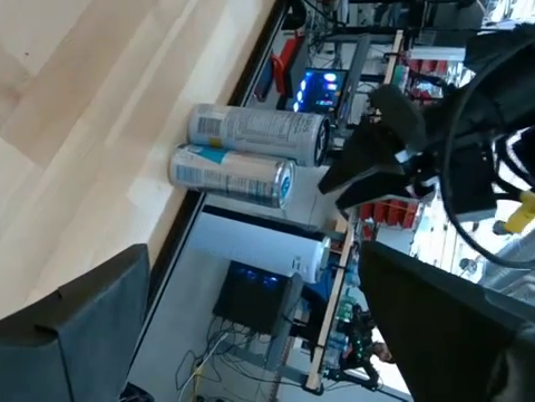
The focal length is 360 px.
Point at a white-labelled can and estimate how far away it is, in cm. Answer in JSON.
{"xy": [276, 133], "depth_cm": 38.2}
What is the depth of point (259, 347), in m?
3.032
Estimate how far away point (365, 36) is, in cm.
331.4
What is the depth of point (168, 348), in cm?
233.7
